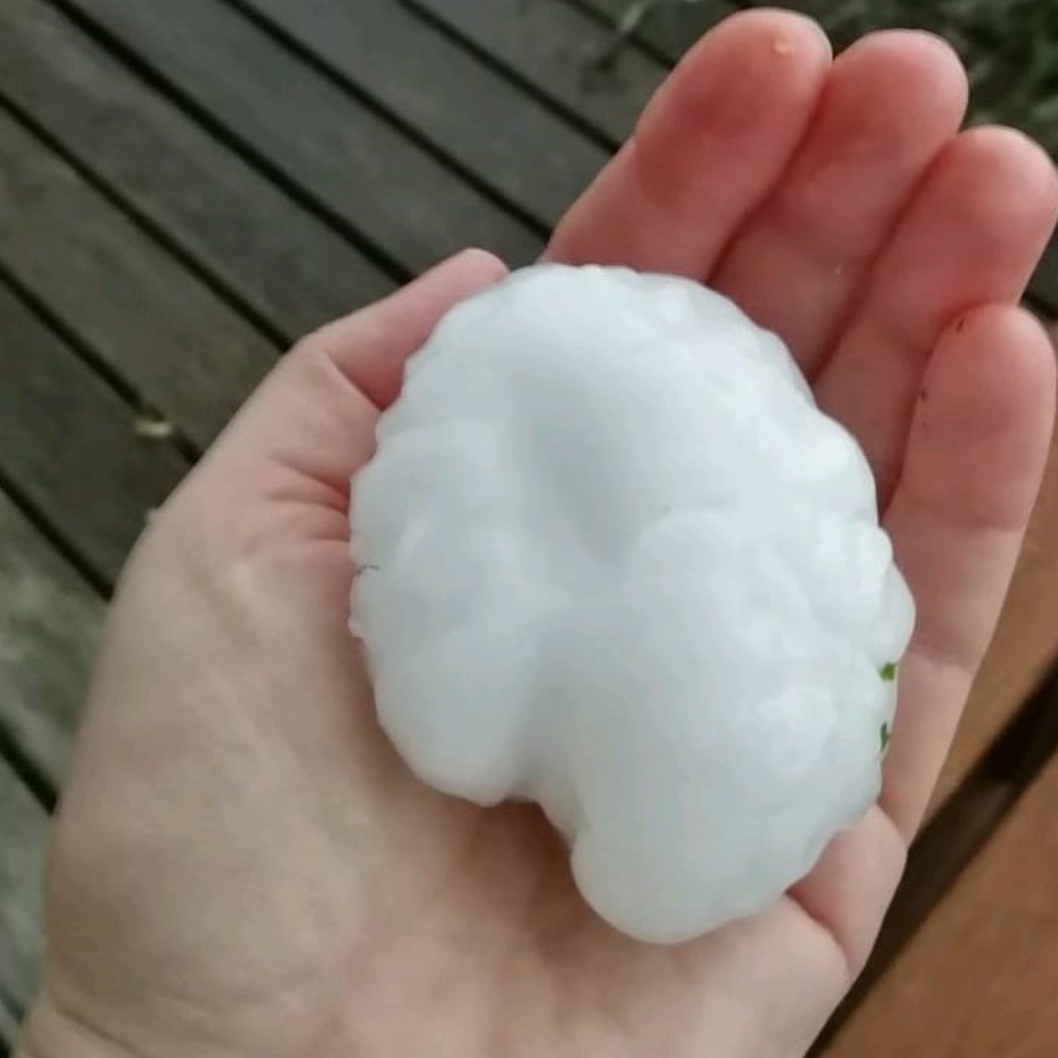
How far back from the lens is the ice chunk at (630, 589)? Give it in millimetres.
293 millimetres
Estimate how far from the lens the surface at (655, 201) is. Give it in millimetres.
333 millimetres
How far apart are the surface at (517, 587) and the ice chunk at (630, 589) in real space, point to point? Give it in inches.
0.5 inches
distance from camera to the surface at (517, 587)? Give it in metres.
0.295 metres
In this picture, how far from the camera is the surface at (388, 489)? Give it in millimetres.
301 millimetres
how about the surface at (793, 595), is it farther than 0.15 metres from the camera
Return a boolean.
true
